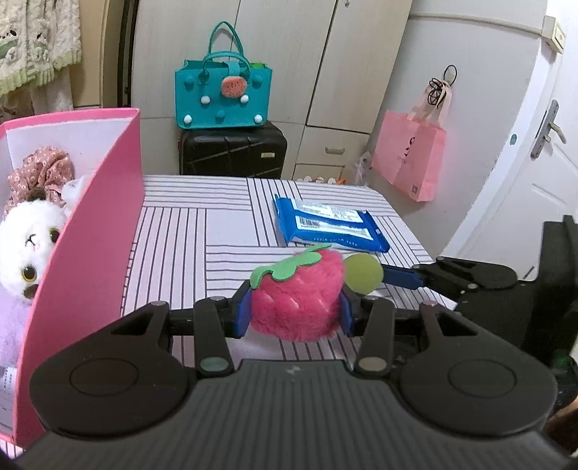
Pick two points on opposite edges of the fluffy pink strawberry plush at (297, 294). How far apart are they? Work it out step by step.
True size: about 5.0 cm
Edge pixels: (297, 253), (297, 341)
Size in pixels = 341 - 253 = 88 px
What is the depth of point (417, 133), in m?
0.843
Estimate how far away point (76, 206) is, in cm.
10.6
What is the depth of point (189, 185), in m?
0.331
